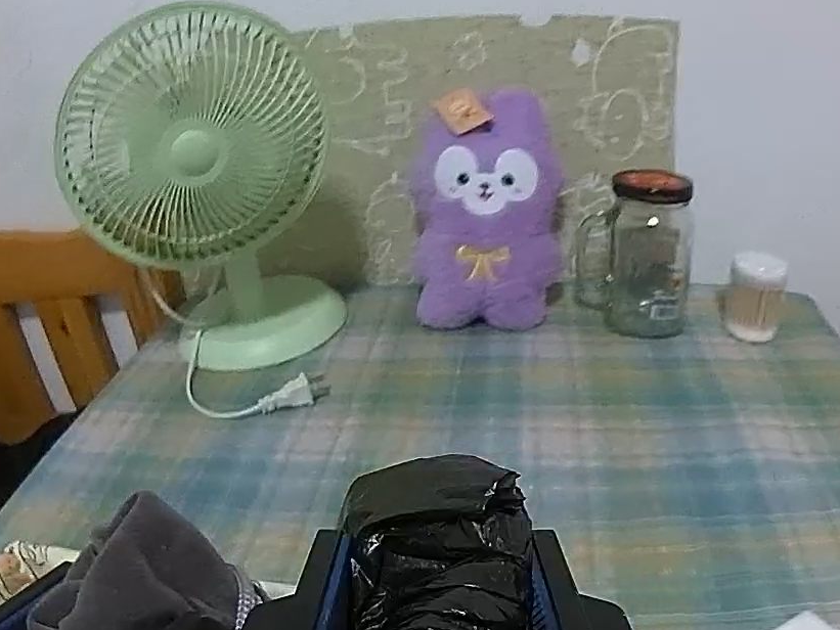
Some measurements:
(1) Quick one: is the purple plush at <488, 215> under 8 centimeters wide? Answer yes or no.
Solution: no
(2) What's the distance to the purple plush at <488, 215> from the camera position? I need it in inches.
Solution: Roughly 20.8 inches.
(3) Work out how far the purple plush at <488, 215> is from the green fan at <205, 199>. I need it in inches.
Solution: About 9.4 inches.
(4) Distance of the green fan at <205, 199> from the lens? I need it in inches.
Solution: The depth is 17.0 inches.
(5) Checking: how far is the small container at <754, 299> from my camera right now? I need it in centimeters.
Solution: 50.9 centimeters.
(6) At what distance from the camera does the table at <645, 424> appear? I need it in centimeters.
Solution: Estimated at 44.4 centimeters.
